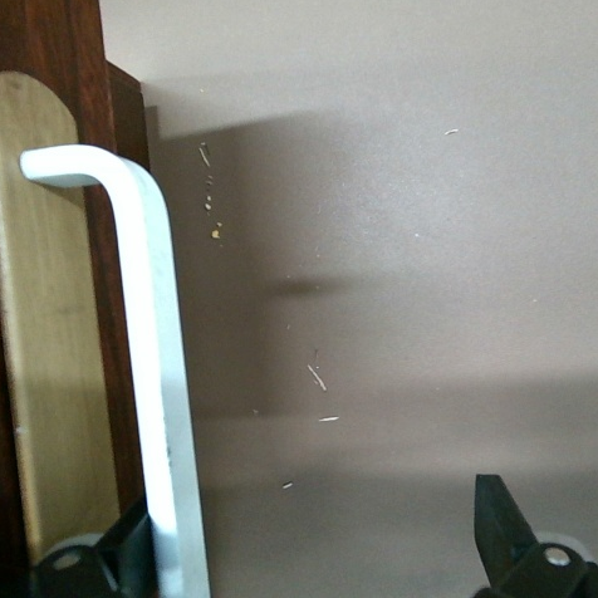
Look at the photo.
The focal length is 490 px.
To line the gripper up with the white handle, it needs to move 7.0 centimeters left.
